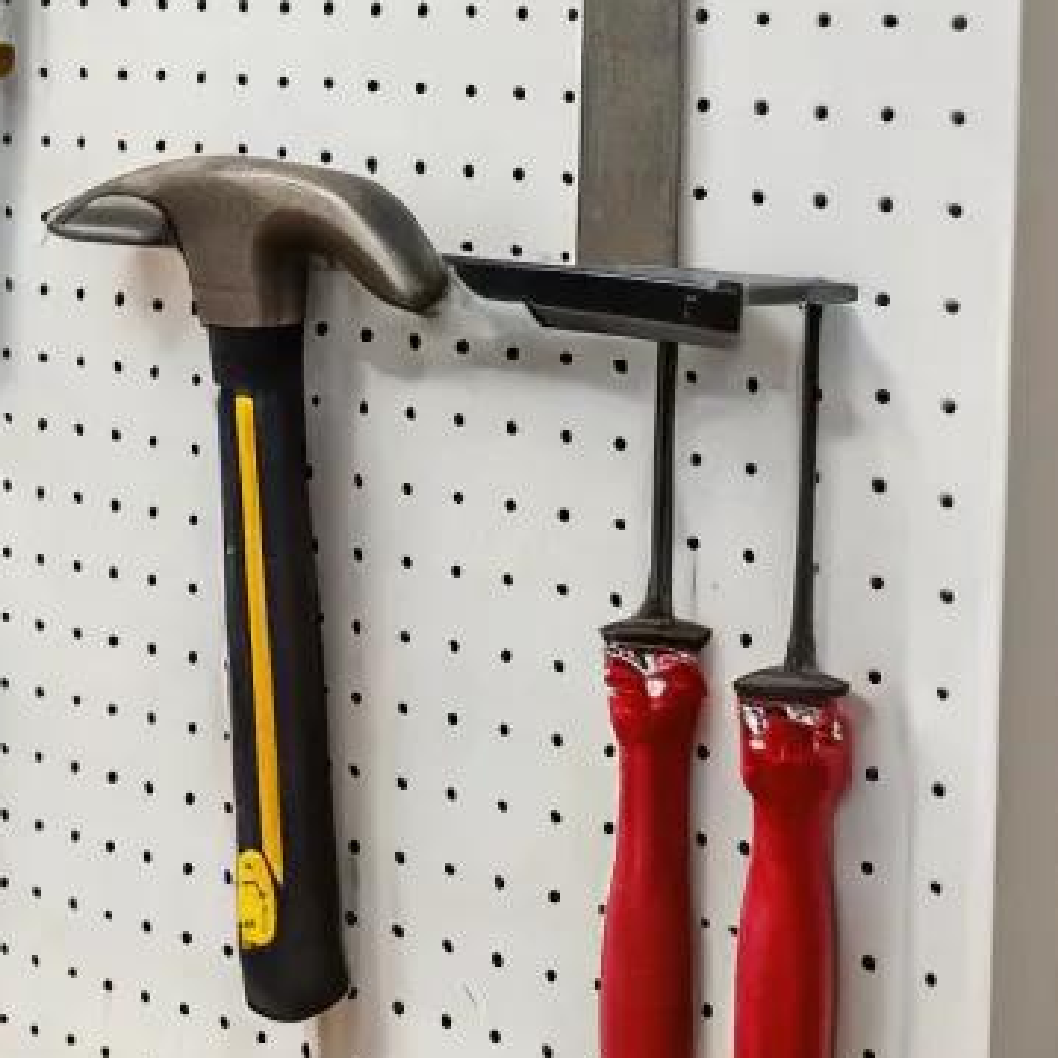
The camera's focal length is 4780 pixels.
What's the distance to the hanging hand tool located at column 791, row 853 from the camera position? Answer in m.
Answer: Its depth is about 1.598 m.
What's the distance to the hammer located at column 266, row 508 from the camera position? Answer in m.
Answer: Its depth is about 1.764 m.
